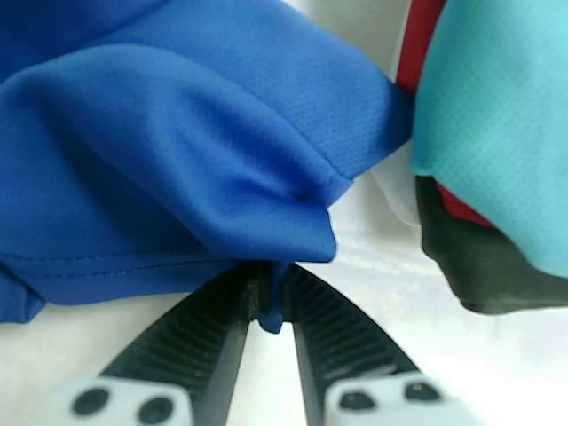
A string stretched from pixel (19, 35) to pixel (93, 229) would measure 6.1 cm.
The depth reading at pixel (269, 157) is 10.3 cm.
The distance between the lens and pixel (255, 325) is 13.5 cm.
